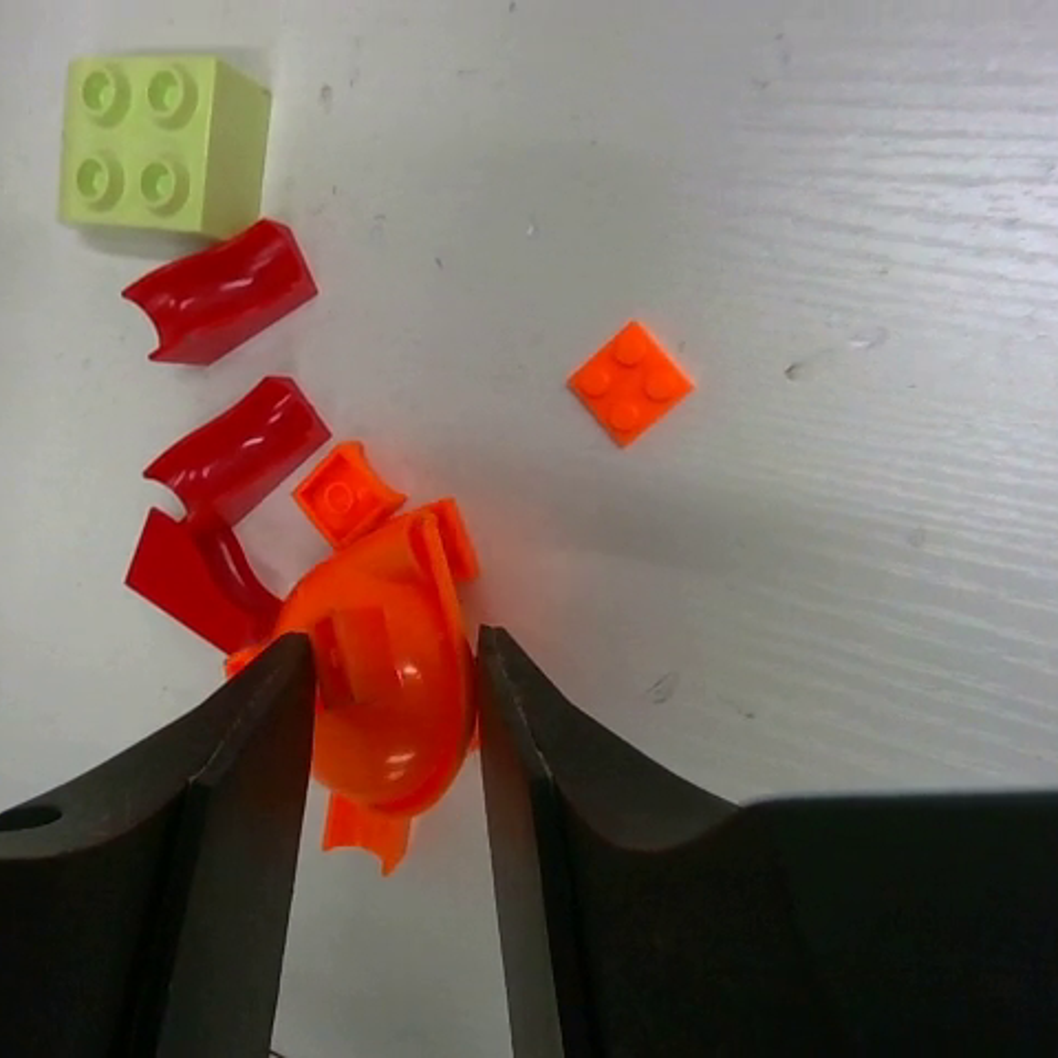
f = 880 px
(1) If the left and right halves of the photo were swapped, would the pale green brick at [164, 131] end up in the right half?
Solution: yes
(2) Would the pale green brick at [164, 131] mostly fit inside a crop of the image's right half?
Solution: no
